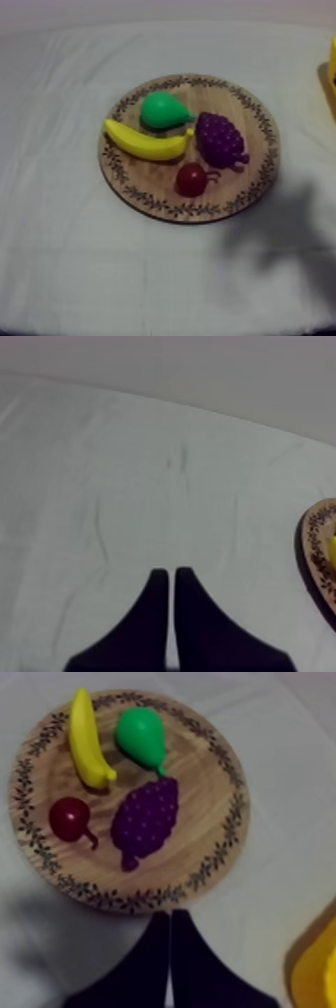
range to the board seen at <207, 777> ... 47 centimetres
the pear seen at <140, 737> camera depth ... 42 centimetres
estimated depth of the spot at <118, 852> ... 42 centimetres
